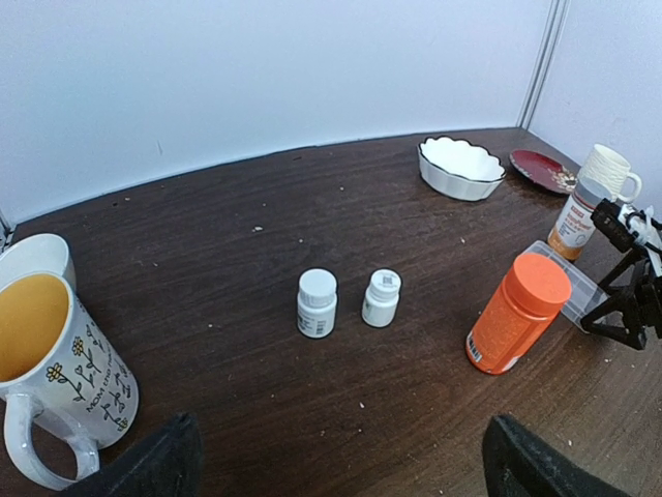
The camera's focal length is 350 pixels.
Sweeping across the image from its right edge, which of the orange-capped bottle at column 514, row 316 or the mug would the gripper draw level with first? The orange-capped bottle.
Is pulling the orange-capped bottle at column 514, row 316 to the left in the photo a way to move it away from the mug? No.
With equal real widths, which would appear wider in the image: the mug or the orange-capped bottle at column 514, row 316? The mug.
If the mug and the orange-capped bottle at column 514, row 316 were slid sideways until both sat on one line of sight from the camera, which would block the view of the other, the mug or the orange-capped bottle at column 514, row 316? The mug.
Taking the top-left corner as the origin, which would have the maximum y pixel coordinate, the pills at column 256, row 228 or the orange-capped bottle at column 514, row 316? The orange-capped bottle.
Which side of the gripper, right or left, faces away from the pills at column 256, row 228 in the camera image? Right.
